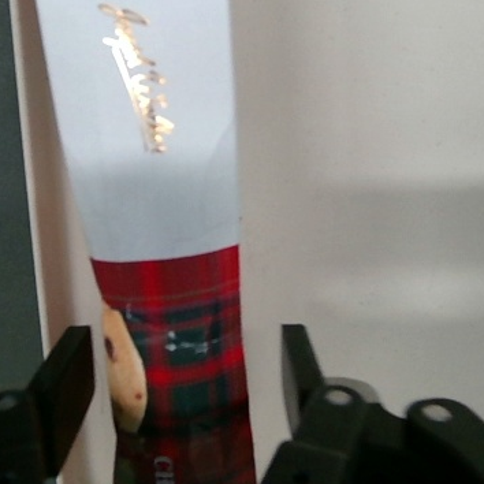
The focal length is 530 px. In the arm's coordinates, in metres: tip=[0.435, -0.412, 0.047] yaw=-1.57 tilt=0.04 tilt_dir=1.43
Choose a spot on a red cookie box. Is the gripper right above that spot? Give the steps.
Red cookie box: pixel (140, 108)
Spot straight below the gripper: (180, 341)
Error right in the picture ≈ -0.001 m
Error up in the picture ≈ 0.073 m
Picture right, in the arm's axes = (cos(yaw), sin(yaw)) = (cos(-1.57), sin(-1.57)) = (0.001, -1.000)
Picture up, in the arm's axes = (-sin(yaw), cos(yaw)) = (1.000, 0.001)
Move = error right × picture right + error up × picture up = -0.001 × (0.001, -1.000) + 0.073 × (1.000, 0.001) = (0.073, 0.001) m
New position = tip + move = (0.435, -0.412) + (0.073, 0.001) = (0.508, -0.411) m
Length of the move = √(0.073² + 0.001²) = 0.073 m
Lined up (within 0.02 m)? 0.073 ≥ 0.02, so no
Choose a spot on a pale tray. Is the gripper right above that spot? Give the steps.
Pale tray: pixel (434, 108)
Spot straight below the gripper: (180, 341)
Error right in the picture ≈ 0.087 m
Error up in the picture ≈ 0.068 m
Picture right, in the arm's axes = (cos(yaw), sin(yaw)) = (cos(-1.57), sin(-1.57)) = (0.001, -1.000)
Picture up, in the arm's axes = (-sin(yaw), cos(yaw)) = (1.000, 0.001)
Move = error right × picture right + error up × picture up = 0.087 × (0.001, -1.000) + 0.068 × (1.000, 0.001) = (0.068, -0.087) m
New position = tip + move = (0.435, -0.412) + (0.068, -0.087) = (0.503, -0.499) m
Length of the move = √(0.068² + (-0.087)²) = 0.110 m
Lined up (within 0.02 m)? 0.110 ≥ 0.02, so no
